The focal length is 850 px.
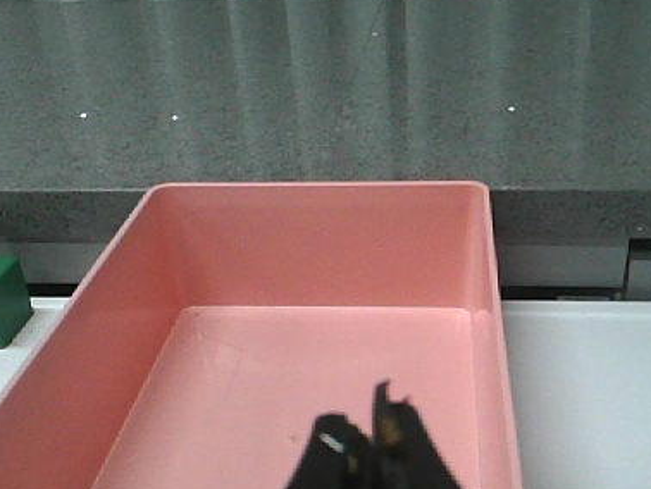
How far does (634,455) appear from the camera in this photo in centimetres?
48.4

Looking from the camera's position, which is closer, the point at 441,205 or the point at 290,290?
the point at 441,205

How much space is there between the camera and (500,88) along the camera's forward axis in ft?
2.568

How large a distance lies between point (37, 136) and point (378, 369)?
0.363 m

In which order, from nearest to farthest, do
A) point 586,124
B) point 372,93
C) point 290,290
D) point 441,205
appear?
1. point 441,205
2. point 290,290
3. point 586,124
4. point 372,93

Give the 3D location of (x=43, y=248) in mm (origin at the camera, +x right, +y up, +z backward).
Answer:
(-215, -3, -657)

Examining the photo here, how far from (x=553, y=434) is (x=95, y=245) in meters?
0.361

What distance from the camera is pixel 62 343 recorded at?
45.9cm

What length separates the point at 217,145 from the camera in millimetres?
692

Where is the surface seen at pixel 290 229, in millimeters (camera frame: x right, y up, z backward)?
(-25, 10, -606)

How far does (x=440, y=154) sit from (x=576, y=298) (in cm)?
15.3

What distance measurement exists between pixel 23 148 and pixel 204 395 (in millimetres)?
284

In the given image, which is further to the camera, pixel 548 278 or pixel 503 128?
pixel 503 128

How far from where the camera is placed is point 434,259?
1.979 feet

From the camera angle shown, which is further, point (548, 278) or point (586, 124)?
point (586, 124)

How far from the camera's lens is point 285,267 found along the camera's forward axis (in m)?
0.622

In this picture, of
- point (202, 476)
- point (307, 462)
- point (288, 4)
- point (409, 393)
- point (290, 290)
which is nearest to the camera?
point (307, 462)

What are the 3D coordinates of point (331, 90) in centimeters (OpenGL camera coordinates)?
(0.6, 14.6, -80.2)

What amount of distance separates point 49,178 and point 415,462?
601 mm

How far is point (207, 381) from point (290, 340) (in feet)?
0.222

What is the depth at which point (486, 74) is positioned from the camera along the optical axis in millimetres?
819

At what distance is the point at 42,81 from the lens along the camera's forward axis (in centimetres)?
84.8

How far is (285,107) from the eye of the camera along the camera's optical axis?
2.523 ft
